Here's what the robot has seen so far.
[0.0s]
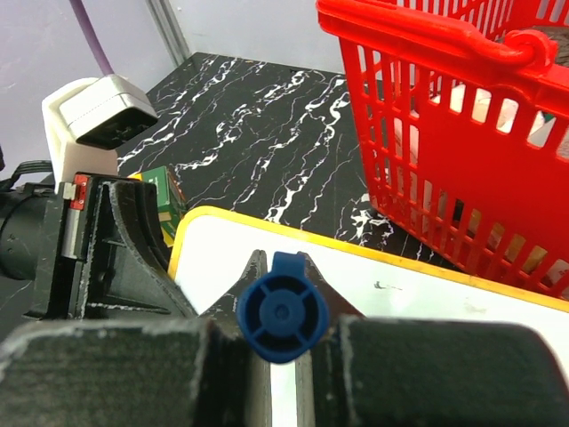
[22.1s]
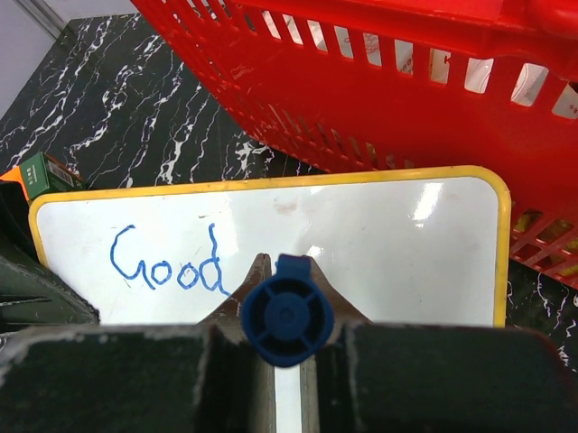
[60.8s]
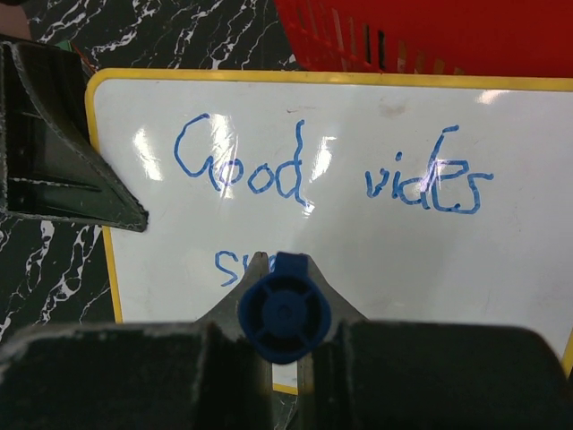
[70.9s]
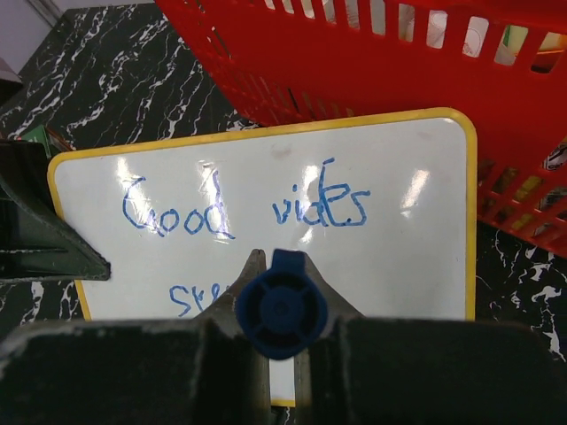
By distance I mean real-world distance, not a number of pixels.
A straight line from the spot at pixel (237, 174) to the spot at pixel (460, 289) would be 162 mm long.
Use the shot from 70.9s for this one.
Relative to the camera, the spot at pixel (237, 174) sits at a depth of 232 mm.
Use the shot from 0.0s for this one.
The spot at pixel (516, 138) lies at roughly 194 mm from the camera.
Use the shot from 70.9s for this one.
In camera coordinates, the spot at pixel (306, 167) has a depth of 222 mm.
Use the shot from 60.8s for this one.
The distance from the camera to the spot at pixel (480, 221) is 184 mm.
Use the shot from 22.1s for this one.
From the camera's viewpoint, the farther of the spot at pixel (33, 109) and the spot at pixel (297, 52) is the spot at pixel (33, 109).
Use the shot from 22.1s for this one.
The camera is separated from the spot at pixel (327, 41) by 170 mm.
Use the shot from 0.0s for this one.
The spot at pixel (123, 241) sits 210 mm from the camera.
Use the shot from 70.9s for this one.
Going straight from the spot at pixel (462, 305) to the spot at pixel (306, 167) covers 134 mm.
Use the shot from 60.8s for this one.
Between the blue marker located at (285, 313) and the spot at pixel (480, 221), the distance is 155 mm.
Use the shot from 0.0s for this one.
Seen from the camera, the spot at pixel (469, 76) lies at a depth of 180 mm.
